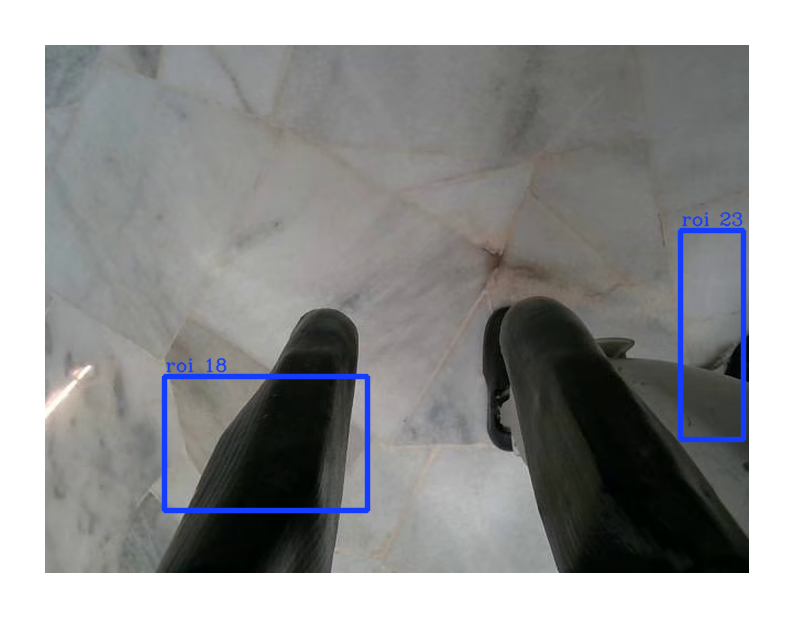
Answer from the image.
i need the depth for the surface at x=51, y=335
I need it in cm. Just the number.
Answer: 75.0
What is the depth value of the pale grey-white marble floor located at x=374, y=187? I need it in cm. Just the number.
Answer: 64.9
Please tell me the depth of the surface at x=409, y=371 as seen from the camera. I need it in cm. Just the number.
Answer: 66.1
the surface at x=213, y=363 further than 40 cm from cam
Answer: Yes
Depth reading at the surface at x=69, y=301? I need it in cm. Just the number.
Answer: 74.0
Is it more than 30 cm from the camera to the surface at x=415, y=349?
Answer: Yes
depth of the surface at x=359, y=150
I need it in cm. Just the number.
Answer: 64.8
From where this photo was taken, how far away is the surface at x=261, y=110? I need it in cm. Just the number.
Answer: 66.4
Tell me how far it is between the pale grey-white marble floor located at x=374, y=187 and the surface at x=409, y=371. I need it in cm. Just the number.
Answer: 27.2
